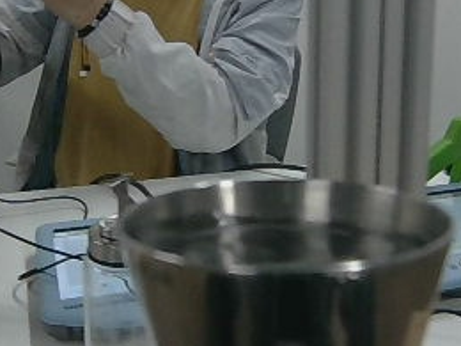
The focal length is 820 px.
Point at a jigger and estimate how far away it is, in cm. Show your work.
Position in the image: (288, 291)
Endpoints: (156, 338), (421, 338)
Size in pixels = 421 - 156 = 265 px
Physical size ≈ 3.4 cm
Depth = focal length * physical size / size in pixels = 820 * 3.4 / 265 = 10.5 cm
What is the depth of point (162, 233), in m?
0.129
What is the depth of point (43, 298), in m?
0.793
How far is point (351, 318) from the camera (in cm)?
9.8
